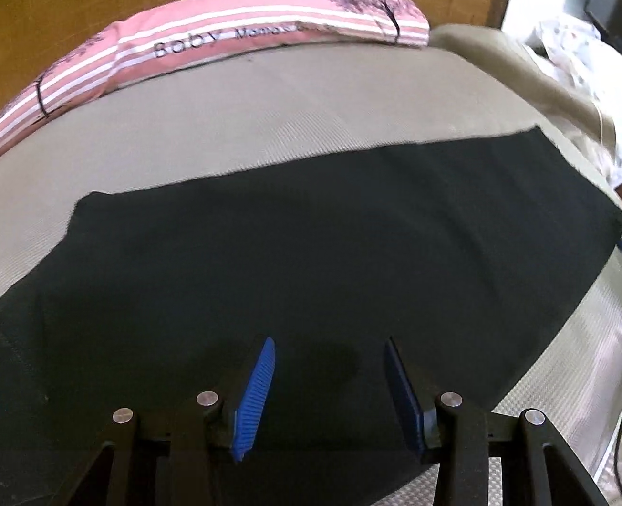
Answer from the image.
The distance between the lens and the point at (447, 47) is 49.9 cm.
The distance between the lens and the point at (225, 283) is 14.9 cm.
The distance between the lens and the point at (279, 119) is 25.8 cm.
